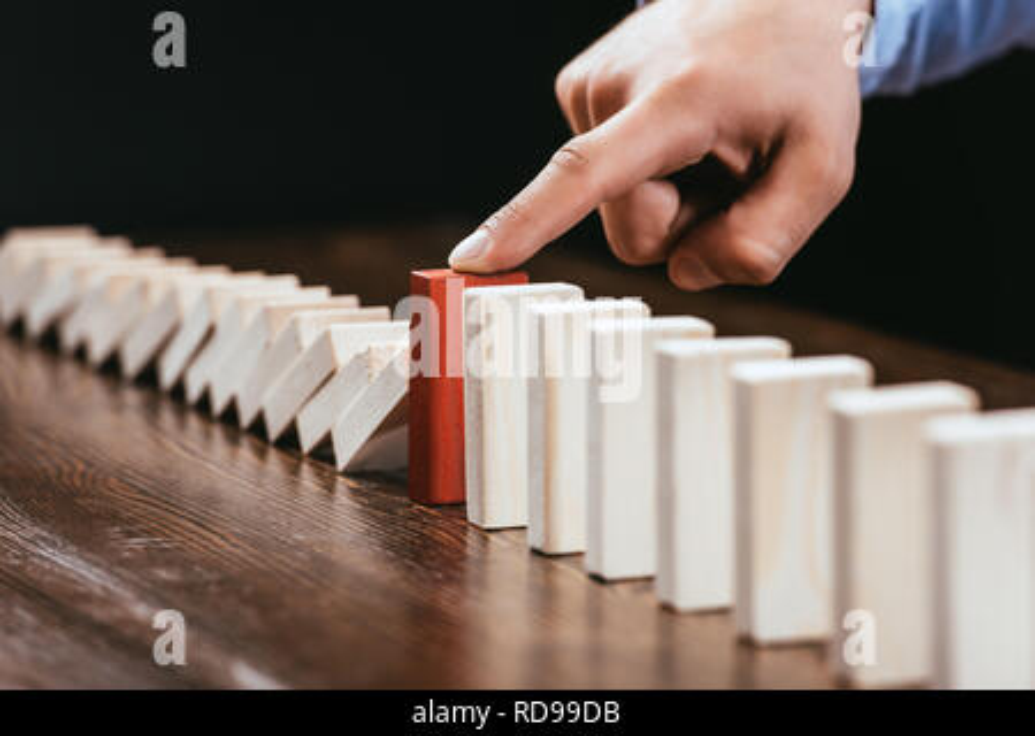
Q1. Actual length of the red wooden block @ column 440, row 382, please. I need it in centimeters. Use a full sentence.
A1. The longest visible dimension of the red wooden block @ column 440, row 382 is 7.3 centimetres.

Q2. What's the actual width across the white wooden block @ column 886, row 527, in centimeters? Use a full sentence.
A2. The white wooden block @ column 886, row 527 is roughly 2.4 centimetres across.

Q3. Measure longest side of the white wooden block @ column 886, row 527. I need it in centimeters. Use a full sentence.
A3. In the real world, the longest dimension of the white wooden block @ column 886, row 527 is about 7.5 centimetres.

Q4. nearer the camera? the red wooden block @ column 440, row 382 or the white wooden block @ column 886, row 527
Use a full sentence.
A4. The red wooden block @ column 440, row 382 and the white wooden block @ column 886, row 527 differ in depth, and the closer of them is the white wooden block.

